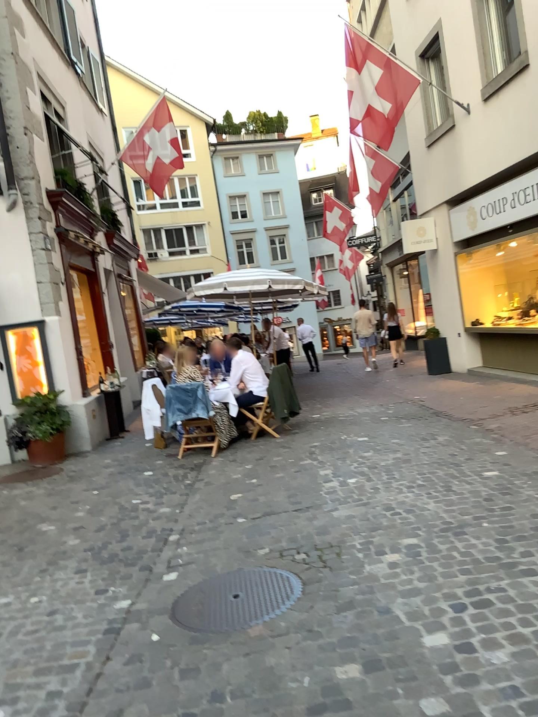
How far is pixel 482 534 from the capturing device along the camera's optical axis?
352cm

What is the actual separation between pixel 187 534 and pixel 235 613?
4.59ft

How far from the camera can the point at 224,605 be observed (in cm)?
315

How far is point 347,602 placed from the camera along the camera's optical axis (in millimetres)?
2973

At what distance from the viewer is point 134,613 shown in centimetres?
324

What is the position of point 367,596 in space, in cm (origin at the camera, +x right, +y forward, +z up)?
(50, 299, -123)

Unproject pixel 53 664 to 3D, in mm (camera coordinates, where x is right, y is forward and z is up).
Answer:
(-1011, 2814, -1476)

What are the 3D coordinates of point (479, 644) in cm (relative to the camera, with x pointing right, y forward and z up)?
(86, 244, -120)

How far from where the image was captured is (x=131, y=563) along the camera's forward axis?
3.95 m

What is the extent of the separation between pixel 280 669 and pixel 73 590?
1.65 m

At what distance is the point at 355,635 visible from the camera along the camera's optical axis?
8.69 ft

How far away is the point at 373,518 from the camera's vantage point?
4.06 meters

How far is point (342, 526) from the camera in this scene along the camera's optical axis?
402 centimetres

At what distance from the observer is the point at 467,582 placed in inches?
117
